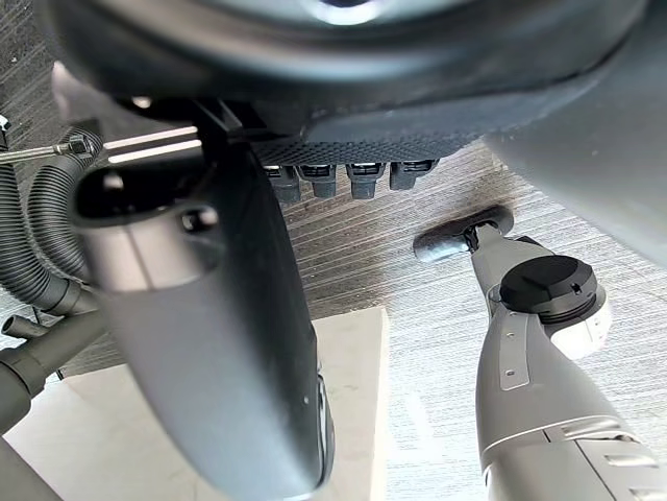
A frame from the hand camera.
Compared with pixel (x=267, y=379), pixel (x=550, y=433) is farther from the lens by 13 cm.
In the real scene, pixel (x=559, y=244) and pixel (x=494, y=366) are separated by 53 cm, point to point.
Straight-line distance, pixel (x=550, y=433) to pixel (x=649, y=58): 22 cm.
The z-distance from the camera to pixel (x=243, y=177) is 6 cm.
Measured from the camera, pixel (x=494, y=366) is 26 cm away.
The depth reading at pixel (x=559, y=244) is 66 cm.
